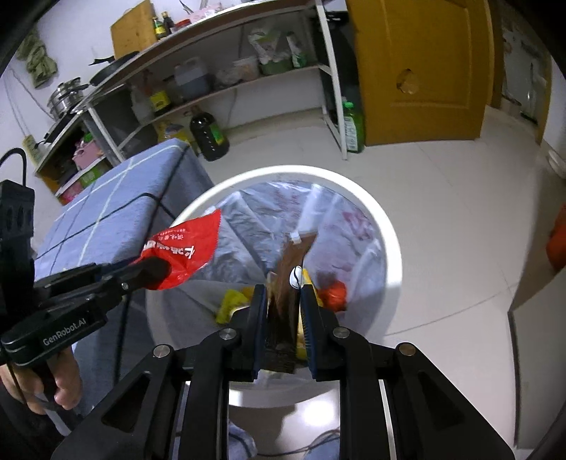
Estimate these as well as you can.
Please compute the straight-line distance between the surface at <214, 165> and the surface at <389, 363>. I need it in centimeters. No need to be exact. 121 centimeters.
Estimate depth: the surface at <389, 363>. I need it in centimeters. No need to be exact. 6 centimeters.
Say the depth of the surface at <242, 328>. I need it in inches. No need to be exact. 3 inches.
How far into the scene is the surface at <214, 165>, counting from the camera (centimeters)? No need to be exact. 111 centimeters.
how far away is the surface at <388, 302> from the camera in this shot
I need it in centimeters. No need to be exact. 13 centimeters.
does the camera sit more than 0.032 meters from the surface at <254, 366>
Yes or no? Yes.
